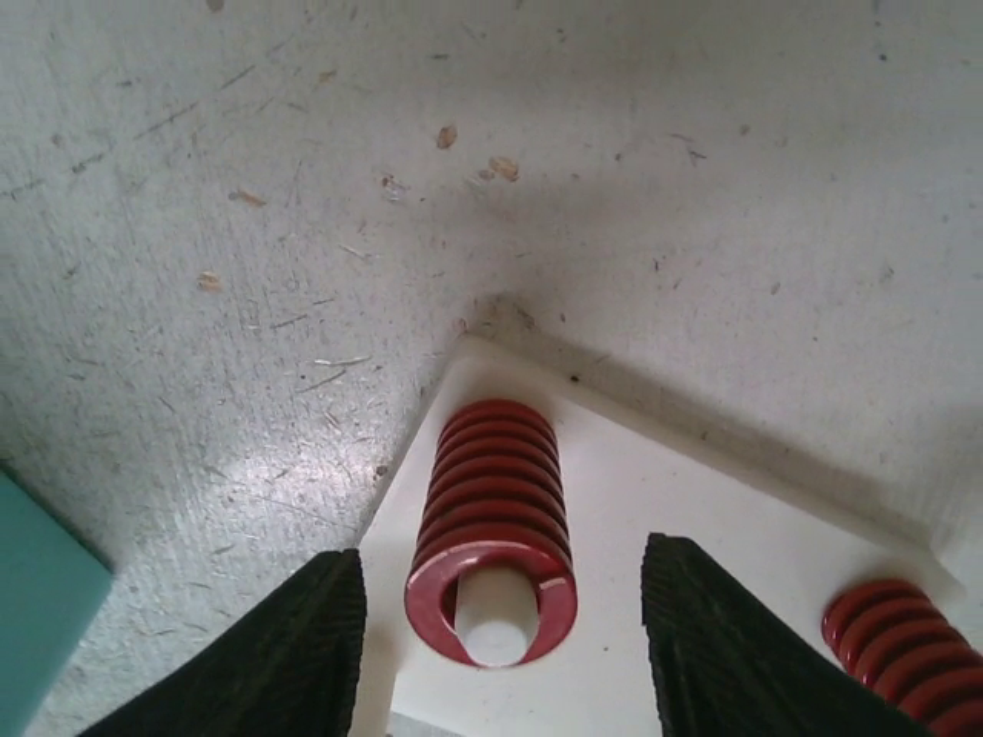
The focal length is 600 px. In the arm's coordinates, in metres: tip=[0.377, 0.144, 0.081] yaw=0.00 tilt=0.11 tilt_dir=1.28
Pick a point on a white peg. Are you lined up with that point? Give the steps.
White peg: at (493, 631)
Spot straight below the gripper: (492, 571)
Error right in the picture ≈ 0.000 m
Error up in the picture ≈ -0.007 m
Picture right, in the arm's axes = (cos(yaw), sin(yaw)) = (cos(0.00), sin(0.00)) = (1.000, 0.000)
Picture up, in the arm's axes = (-sin(yaw), cos(yaw)) = (0.000, 1.000)
Move = error right × picture right + error up × picture up = 0.000 × (1.000, 0.000) + (-0.007) × (0.000, 1.000) = (0.000, -0.007) m
New position = tip + move = (0.377, 0.144) + (0.000, -0.007) = (0.377, 0.137) m
Distance to move = √(0.000² + (-0.007)²) = 0.007 m
Lined up (within 0.02 m)? 0.007 < 0.02, so yes
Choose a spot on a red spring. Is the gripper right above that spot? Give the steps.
Red spring: at (489, 490)
Spot straight below the gripper: (492, 571)
Error right in the picture ≈ -0.001 m
Error up in the picture ≈ 0.005 m
Picture right, in the arm's axes = (cos(yaw), sin(yaw)) = (cos(0.00), sin(0.00)) = (1.000, 0.000)
Picture up, in the arm's axes = (-sin(yaw), cos(yaw)) = (0.000, 1.000)
Move = error right × picture right + error up × picture up = -0.001 × (1.000, 0.000) + 0.005 × (0.000, 1.000) = (-0.001, 0.005) m
New position = tip + move = (0.377, 0.144) + (-0.001, 0.005) = (0.376, 0.149) m
Distance to move = √((-0.001)² + 0.005²) = 0.005 m
Lined up (within 0.02 m)? 0.005 < 0.02, so yes
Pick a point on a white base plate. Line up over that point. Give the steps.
White base plate: at (675, 490)
Spot straight below the gripper: (492, 571)
Error right in the picture ≈ 0.049 m
Error up in the picture ≈ -0.022 m (measured in the arm's xy plane; from this camera angle, the point appears above the landing spot)
Picture right, in the arm's axes = (cos(yaw), sin(yaw)) = (cos(0.00), sin(0.00)) = (1.000, 0.000)
Picture up, in the arm's axes = (-sin(yaw), cos(yaw)) = (0.000, 1.000)
Move = error right × picture right + error up × picture up = 0.049 × (1.000, 0.000) + (-0.022) × (0.000, 1.000) = (0.049, -0.022) m
New position = tip + move = (0.377, 0.144) + (0.049, -0.022) = (0.426, 0.122) m
Distance to move = √(0.049² + (-0.022)²) = 0.054 m
Lined up before moving (within 0.02 m)? 0.054 ≥ 0.02, so no
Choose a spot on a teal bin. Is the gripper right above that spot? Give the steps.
Teal bin: at (37, 585)
Spot straight below the gripper: (492, 571)
Error right in the picture ≈ -0.123 m
Error up in the picture ≈ -0.046 m
Picture right, in the arm's axes = (cos(yaw), sin(yaw)) = (cos(0.00), sin(0.00)) = (1.000, 0.000)
Picture up, in the arm's axes = (-sin(yaw), cos(yaw)) = (0.000, 1.000)
Move = error right × picture right + error up × picture up = -0.123 × (1.000, 0.000) + (-0.046) × (0.000, 1.000) = (-0.123, -0.046) m
New position = tip + move = (0.377, 0.144) + (-0.123, -0.046) = (0.254, 0.098) m
Distance to move = √((-0.123)² + (-0.046)²) = 0.131 m
Lined up (within 0.02 m)? 0.131 ≥ 0.02, so no
